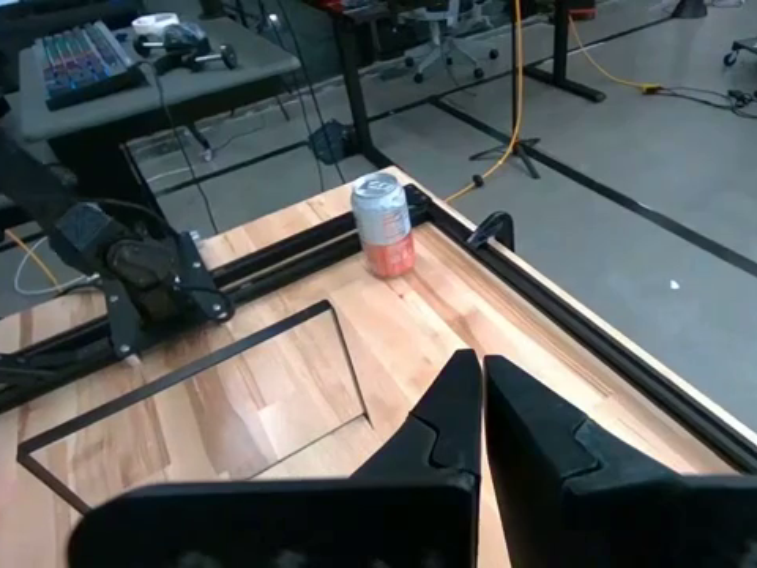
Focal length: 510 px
- The canned beverage at (382, 226): how wide?
(A) 9.8 cm (B) 22.8 cm (C) 14.9 cm (D) 6.4 cm
- (D)
- longest dimension the canned beverage at (382, 226)
(A) 25.2 cm (B) 12.9 cm (C) 6.6 cm (D) 3.4 cm
- (B)
